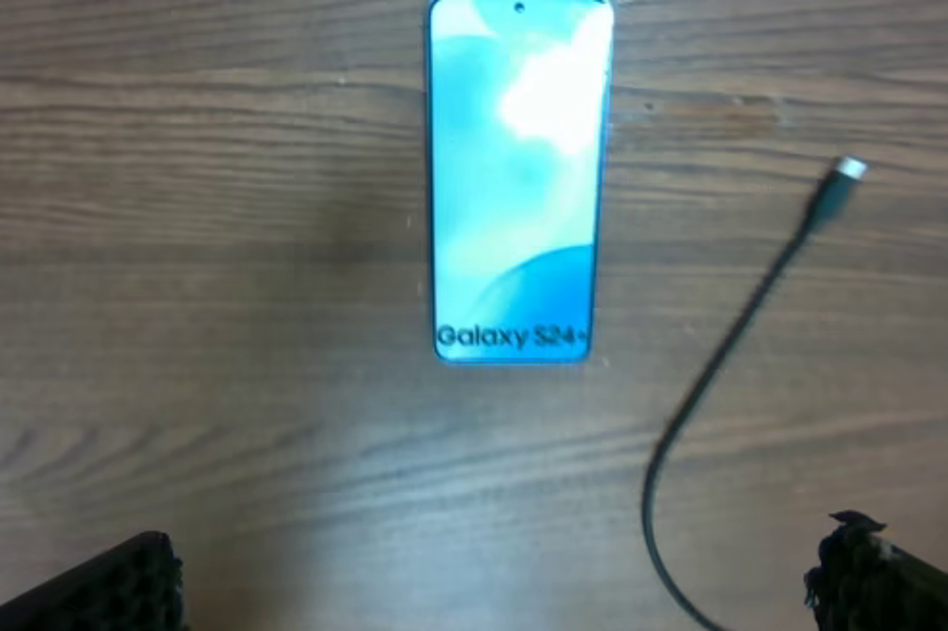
- What's the left/right, up/down, in/out move that gets the jaws onto the phone near (520, 50), in mm?
- 17 millimetres right, 69 millimetres up and 213 millimetres forward
